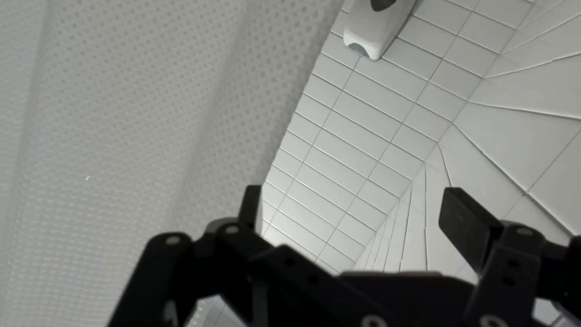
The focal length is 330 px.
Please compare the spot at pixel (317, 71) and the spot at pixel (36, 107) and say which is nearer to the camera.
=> The spot at pixel (36, 107).
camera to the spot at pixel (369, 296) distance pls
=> About 0.090 meters.
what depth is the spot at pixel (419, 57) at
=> About 1.013 meters.
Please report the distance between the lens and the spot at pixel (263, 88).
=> About 0.231 meters.
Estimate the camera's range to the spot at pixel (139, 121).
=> About 0.323 meters.
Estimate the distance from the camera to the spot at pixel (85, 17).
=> About 0.284 meters.
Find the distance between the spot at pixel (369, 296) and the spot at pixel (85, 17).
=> About 0.319 meters.
